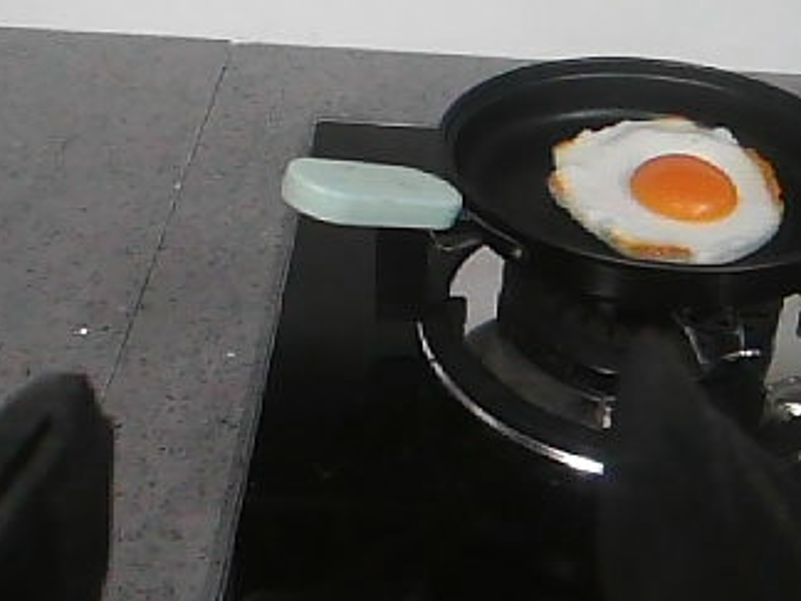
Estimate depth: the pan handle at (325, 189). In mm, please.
376 millimeters
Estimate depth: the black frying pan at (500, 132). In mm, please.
498 millimeters
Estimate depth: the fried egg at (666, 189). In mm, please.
460 millimeters
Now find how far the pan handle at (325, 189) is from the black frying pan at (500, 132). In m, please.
0.141 meters
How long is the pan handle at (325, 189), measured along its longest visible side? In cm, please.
6.1 centimeters
